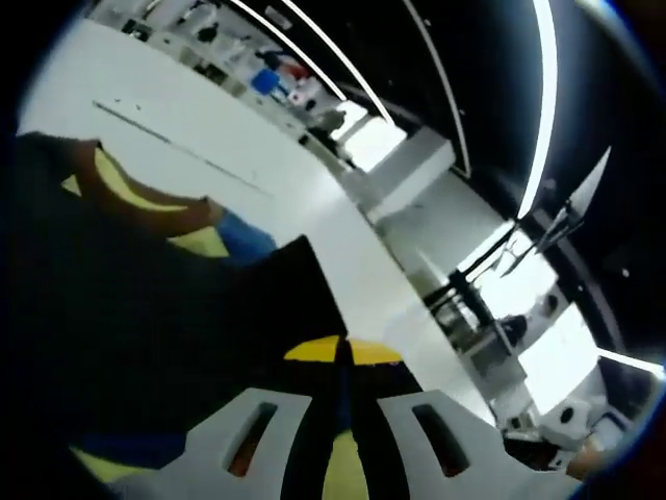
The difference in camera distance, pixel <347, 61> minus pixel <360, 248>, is 308.3 cm.
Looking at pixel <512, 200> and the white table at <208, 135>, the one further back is pixel <512, 200>.
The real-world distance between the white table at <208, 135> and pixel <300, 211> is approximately 18.7 cm.
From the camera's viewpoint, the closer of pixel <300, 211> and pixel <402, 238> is pixel <300, 211>.
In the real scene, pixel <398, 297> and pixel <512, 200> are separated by 435.5 cm, point to point.
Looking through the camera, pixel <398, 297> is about 41.3 cm away.
